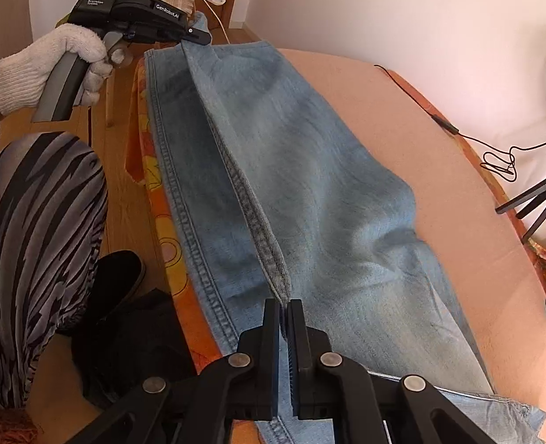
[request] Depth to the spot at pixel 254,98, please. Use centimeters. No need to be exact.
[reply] around 33 cm
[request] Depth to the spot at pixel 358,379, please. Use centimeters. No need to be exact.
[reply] around 6 cm
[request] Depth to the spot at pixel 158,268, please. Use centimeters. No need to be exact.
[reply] around 55 cm
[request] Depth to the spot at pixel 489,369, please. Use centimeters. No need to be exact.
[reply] around 20 cm
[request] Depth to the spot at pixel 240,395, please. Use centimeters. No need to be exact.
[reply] around 6 cm
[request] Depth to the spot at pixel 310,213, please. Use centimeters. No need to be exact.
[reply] around 24 cm
